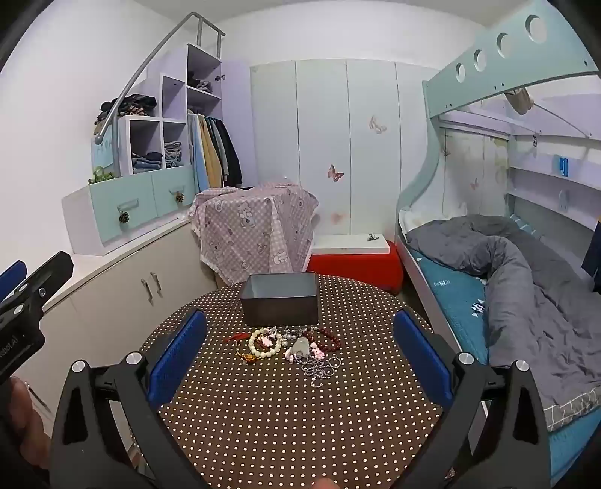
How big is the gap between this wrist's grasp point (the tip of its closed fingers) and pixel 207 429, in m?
0.247

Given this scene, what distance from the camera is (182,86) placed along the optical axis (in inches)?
41.74

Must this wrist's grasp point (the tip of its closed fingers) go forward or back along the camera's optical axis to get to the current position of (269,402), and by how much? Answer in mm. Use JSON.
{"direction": "forward", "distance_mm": 134}

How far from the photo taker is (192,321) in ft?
0.313

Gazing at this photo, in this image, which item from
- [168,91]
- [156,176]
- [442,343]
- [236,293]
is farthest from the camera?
[168,91]

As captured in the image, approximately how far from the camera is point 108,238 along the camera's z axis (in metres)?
0.705

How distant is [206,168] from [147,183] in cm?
45.3

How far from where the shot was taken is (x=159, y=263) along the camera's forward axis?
2.961ft

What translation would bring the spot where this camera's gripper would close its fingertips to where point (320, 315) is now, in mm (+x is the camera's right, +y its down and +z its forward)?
(40, 103, 321)

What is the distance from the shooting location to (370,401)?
0.817 ft

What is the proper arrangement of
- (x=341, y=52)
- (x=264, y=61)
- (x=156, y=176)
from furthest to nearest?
(x=264, y=61), (x=341, y=52), (x=156, y=176)

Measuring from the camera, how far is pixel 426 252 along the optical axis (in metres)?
1.248

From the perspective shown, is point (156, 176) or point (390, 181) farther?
point (390, 181)

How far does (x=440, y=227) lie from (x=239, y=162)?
154.1cm

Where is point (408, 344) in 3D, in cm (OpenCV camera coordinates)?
(4.9, 4.5, 9.1)

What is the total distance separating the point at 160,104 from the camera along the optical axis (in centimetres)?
90.2

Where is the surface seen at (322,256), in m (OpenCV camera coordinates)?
(0.159, 0.073, 1.575)

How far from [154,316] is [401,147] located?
1.886m

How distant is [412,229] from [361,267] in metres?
0.446

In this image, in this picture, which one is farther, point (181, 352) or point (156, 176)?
point (156, 176)

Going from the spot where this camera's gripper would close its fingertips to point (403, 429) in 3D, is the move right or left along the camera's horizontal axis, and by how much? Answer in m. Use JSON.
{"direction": "right", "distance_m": 0.127}

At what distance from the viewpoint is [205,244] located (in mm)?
1212

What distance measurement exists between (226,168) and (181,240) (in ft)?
2.222

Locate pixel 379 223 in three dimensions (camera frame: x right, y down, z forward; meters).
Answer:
(0.634, -0.174, 1.770)

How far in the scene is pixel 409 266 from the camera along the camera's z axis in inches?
54.04

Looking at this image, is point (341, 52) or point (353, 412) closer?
point (353, 412)

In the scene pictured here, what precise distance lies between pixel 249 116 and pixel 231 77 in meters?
0.402
